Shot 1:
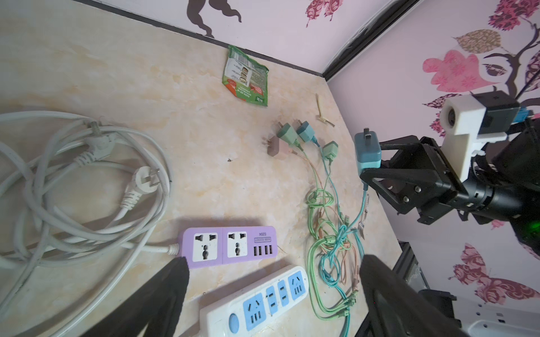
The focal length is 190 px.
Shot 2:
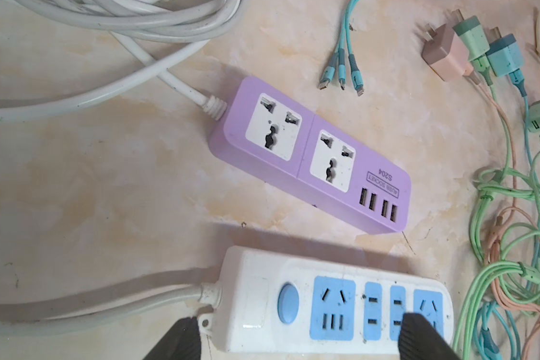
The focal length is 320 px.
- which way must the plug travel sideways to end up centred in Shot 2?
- Left
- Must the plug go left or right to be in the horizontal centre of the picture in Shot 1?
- Right
